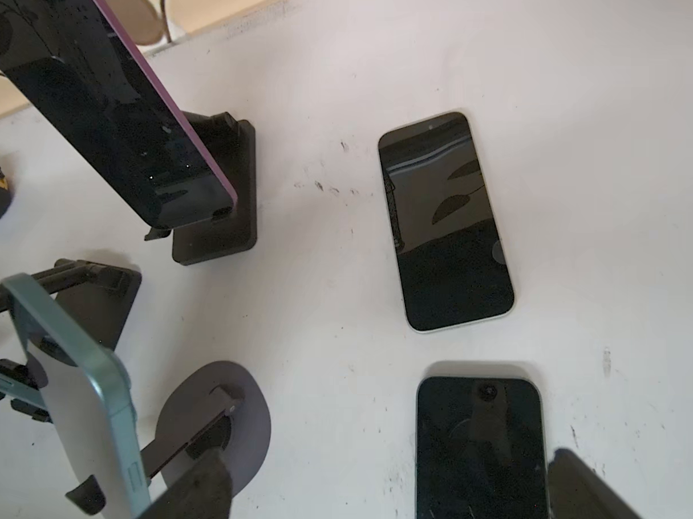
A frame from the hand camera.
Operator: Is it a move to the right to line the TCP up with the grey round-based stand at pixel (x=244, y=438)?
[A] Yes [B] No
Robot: [B] No
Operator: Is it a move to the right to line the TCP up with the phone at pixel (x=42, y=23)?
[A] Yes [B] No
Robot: [B] No
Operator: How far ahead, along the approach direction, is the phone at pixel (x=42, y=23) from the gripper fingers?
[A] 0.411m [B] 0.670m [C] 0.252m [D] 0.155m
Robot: [D] 0.155m
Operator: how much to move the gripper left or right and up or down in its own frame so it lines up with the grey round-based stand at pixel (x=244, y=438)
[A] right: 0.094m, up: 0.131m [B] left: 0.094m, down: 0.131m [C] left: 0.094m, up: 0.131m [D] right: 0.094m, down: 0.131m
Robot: [B] left: 0.094m, down: 0.131m
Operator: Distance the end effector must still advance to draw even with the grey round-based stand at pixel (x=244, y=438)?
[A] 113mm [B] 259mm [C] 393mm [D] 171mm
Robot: [A] 113mm
